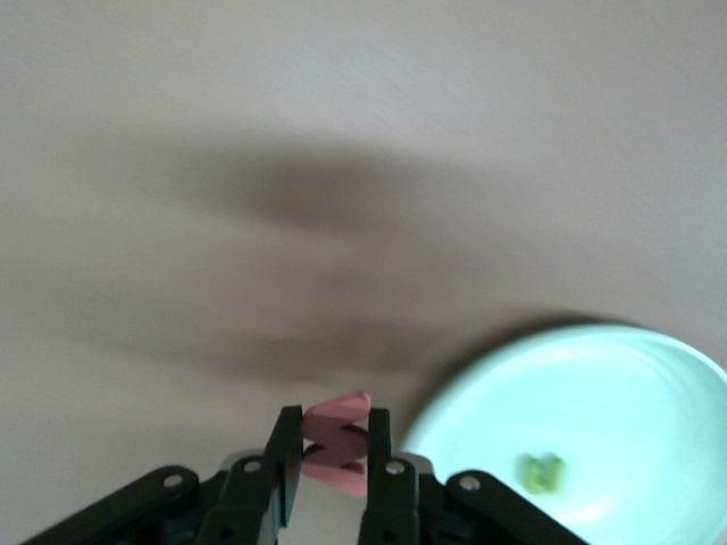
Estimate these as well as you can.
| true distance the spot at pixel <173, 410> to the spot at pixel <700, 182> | 30.2 centimeters |
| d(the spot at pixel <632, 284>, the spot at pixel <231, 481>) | 21.9 centimeters |
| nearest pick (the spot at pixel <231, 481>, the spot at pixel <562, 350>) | The spot at pixel <231, 481> |
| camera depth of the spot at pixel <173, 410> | 24.3 centimeters |
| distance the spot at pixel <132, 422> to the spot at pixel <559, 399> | 24.0 centimeters |
